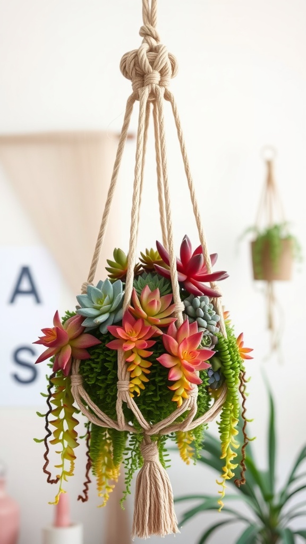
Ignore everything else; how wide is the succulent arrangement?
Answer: roughly 0.31 metres
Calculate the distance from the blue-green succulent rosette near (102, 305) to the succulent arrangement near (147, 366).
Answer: roughly 0.12 metres
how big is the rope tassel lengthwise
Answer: roughly 0.15 metres
